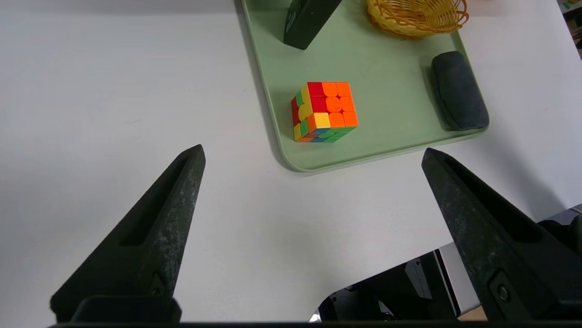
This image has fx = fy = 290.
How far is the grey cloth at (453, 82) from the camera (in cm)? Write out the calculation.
Actual size ≈ 12.2 cm
Edges: (443, 53), (470, 129)
Apparent size = √((470 - 443)² + (129 - 53)²) = 81 px
Distance from the camera = focal length × actual size / apparent size = 290 × 12.2 / 81 = 43.7 cm
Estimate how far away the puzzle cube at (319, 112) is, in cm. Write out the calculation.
Actual size ≈ 7.5 cm
Edges: (292, 112), (355, 112)
Apparent size = 355 - 292 = 63 px
Distance from the camera = focal length × actual size / apparent size = 290 × 7.5 / 63 = 34.5 cm
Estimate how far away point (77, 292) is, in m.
0.061
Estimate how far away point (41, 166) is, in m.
0.271
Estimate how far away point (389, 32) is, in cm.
45.1
